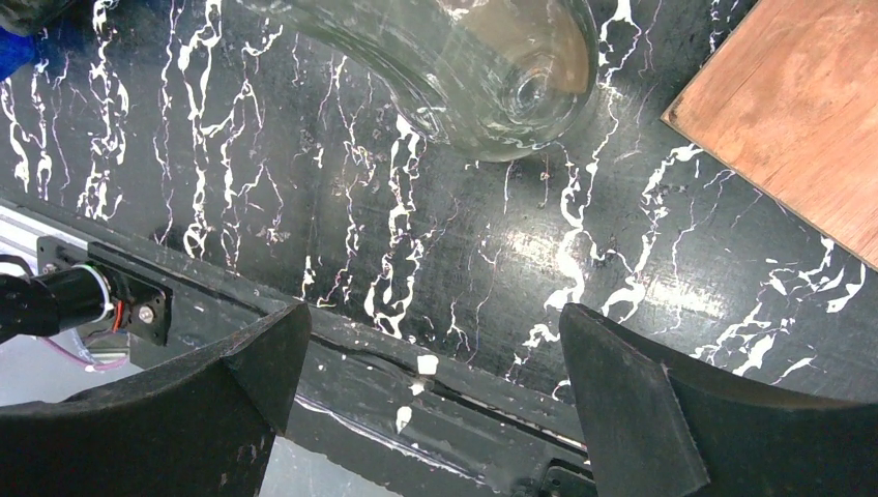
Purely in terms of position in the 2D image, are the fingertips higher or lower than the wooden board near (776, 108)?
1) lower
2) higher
1
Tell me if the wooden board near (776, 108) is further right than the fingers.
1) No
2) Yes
2
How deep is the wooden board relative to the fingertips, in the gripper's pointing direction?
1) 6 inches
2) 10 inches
1
